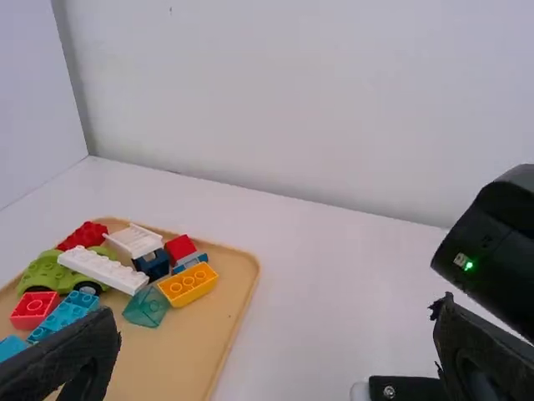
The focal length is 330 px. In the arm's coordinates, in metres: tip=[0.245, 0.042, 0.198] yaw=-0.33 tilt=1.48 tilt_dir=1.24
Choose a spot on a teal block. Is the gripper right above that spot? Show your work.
Teal block: at (146, 307)
Going straight down, the gripper lands: below the picture
Error right in the picture ≈ -0.120 m
Error up in the picture ≈ 0.184 m
Picture right, in the arm's axes = (cos(yaw), sin(yaw)) = (cos(-0.33), sin(-0.33)) = (0.946, -0.324)
Picture up, in the arm's axes = (-sin(yaw), cos(yaw)) = (0.324, 0.946)
Move = error right * picture right + error up * picture up = -0.120 * (0.946, -0.324) + 0.184 * (0.324, 0.946) = (-0.054, 0.213) m
New position = tip + move = (0.245, 0.042) + (-0.054, 0.213) = (0.191, 0.255) m
Distance to move = sqrt((-0.054)^2 + 0.213^2) = 0.220 m
Lined up (within 0.02 m)? 0.220 >= 0.02, so no
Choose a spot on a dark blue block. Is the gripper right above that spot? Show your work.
Dark blue block: at (153, 265)
Going straight down, the gripper lands: below the picture
Error right in the picture ≈ -0.125 m
Error up in the picture ≈ 0.232 m
Picture right, in the arm's axes = (cos(yaw), sin(yaw)) = (cos(-0.33), sin(-0.33)) = (0.946, -0.324)
Picture up, in the arm's axes = (-sin(yaw), cos(yaw)) = (0.324, 0.946)
Move = error right * picture right + error up * picture up = -0.125 * (0.946, -0.324) + 0.232 * (0.324, 0.946) = (-0.043, 0.260) m
New position = tip + move = (0.245, 0.042) + (-0.043, 0.260) = (0.202, 0.302) m
Distance to move = sqrt((-0.043)^2 + 0.260^2) = 0.264 m
Lined up (within 0.02 m)? 0.264 >= 0.02, so no
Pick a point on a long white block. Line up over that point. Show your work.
Long white block: at (102, 269)
Going straight down, the gripper lands: below the picture
Error right in the picture ≈ -0.178 m
Error up in the picture ≈ 0.213 m
Picture right, in the arm's axes = (cos(yaw), sin(yaw)) = (cos(-0.33), sin(-0.33)) = (0.946, -0.324)
Picture up, in the arm's axes = (-sin(yaw), cos(yaw)) = (0.324, 0.946)
Move = error right * picture right + error up * picture up = -0.178 * (0.946, -0.324) + 0.213 * (0.324, 0.946) = (-0.099, 0.259) m
New position = tip + move = (0.245, 0.042) + (-0.099, 0.259) = (0.146, 0.301) m
Distance to move = sqrt((-0.099)^2 + 0.259^2) = 0.277 m
Lined up to begin with (within 0.02 m)? 0.277 >= 0.02, so no
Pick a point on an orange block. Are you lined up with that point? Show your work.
Orange block: at (188, 285)
Going straight down, the gripper lands: below the picture
Error right in the picture ≈ -0.079 m
Error up in the picture ≈ 0.212 m
Picture right, in the arm's axes = (cos(yaw), sin(yaw)) = (cos(-0.33), sin(-0.33)) = (0.946, -0.324)
Picture up, in the arm's axes = (-sin(yaw), cos(yaw)) = (0.324, 0.946)
Move = error right * picture right + error up * picture up = -0.079 * (0.946, -0.324) + 0.212 * (0.324, 0.946) = (-0.006, 0.226) m
New position = tip + move = (0.245, 0.042) + (-0.006, 0.226) = (0.239, 0.268) m
Distance to move = sqrt((-0.006)^2 + 0.226^2) = 0.226 m
Lined up (within 0.02 m)? 0.226 >= 0.02, so no
